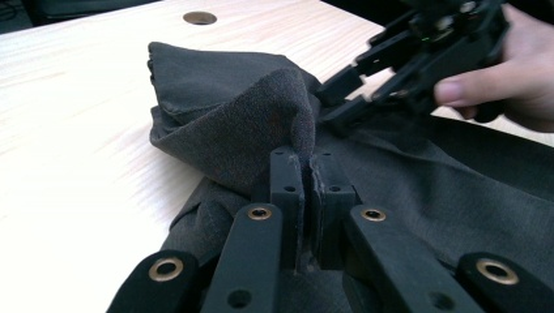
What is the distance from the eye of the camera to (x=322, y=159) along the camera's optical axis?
0.10 m

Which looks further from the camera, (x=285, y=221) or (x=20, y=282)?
(x=20, y=282)

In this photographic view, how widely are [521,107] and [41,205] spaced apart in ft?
1.15

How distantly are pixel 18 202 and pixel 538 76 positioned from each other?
35.7 centimetres

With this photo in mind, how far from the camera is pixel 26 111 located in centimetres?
25.2

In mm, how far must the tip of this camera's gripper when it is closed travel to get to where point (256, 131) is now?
34

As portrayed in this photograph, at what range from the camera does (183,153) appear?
170 millimetres

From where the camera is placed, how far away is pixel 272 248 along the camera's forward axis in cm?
6.0

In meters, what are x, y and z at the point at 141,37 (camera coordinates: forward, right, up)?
(0.368, -0.177, 0.157)

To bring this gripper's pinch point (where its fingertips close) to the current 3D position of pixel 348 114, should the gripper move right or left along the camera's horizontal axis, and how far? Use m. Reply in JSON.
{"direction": "right", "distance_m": 0.055}

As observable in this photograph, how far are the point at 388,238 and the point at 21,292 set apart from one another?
8.02 inches

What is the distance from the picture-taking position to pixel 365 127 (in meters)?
0.27

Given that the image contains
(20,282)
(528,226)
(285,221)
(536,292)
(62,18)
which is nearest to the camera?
(536,292)

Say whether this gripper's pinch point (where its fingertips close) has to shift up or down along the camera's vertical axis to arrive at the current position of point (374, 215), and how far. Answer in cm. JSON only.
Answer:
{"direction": "down", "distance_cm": 2.0}

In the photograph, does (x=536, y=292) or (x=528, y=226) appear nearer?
(x=536, y=292)

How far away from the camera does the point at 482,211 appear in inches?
8.40

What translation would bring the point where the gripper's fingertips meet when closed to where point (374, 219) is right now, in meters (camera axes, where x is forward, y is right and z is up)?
(-0.037, 0.020, -0.021)

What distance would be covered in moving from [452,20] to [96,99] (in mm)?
308

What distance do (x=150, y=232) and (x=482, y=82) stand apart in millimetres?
244

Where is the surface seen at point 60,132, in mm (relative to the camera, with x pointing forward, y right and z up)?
(242, -186, 21)

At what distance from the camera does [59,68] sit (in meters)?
0.30

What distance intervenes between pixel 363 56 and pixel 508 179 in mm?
169

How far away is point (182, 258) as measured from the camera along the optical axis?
61 millimetres

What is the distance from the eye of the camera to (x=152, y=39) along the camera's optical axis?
0.37 m

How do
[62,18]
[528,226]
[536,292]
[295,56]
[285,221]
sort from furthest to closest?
[62,18]
[295,56]
[528,226]
[285,221]
[536,292]

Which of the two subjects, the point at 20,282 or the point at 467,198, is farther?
the point at 467,198

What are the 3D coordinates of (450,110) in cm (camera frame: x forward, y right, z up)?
(33.6, 20.6, 5.6)
